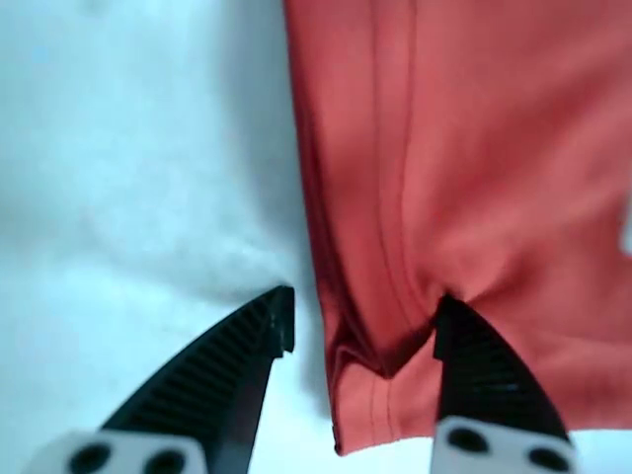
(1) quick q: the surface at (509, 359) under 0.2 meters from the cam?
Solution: Yes
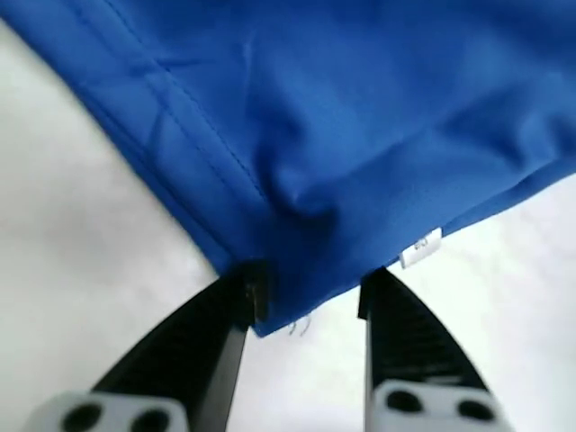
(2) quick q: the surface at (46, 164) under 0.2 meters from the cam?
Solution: Yes
